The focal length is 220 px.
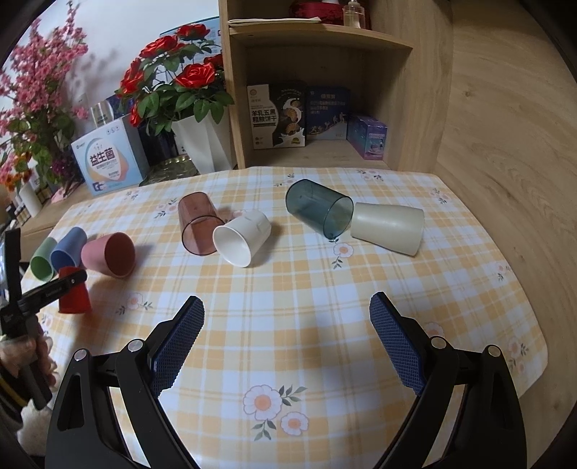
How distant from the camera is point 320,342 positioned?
22.5cm

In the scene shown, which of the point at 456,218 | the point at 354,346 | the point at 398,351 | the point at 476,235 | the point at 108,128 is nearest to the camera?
the point at 398,351

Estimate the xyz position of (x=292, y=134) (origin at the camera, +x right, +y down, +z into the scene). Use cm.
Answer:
(2.5, -33.9, 66.0)

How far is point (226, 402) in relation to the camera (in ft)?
0.58

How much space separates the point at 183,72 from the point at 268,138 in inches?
15.17

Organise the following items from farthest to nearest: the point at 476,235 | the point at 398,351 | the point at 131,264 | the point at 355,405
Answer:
1. the point at 476,235
2. the point at 131,264
3. the point at 355,405
4. the point at 398,351

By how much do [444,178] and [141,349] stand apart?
0.68m

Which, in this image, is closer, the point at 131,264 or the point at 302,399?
the point at 302,399

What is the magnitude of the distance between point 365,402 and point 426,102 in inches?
24.08

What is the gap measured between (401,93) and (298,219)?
1.440 ft

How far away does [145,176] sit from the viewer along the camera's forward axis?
615 mm

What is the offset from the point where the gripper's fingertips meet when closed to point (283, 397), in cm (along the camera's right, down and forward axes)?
(-0.2, 11.9, 5.2)

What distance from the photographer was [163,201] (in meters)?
0.45

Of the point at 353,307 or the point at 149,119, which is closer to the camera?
the point at 353,307

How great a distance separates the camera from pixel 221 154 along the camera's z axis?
0.52 metres

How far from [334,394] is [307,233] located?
240 mm

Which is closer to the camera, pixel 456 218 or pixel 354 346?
pixel 354 346

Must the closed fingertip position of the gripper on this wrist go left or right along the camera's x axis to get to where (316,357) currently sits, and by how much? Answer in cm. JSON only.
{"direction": "right", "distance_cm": 3.3}

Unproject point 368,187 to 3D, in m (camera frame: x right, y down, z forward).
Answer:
(0.183, -0.116, 0.455)

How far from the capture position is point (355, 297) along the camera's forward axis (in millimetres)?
262

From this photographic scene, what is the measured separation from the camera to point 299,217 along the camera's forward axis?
354mm

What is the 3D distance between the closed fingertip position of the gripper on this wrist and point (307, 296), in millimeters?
146

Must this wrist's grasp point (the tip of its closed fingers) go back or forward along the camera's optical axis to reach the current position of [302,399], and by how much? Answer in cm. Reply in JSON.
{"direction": "forward", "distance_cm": 5.0}

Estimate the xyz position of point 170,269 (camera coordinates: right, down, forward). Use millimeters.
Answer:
(-174, 45, 308)

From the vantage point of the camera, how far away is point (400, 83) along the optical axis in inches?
16.00

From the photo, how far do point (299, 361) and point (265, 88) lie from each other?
2.210 feet

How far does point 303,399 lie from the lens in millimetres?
179
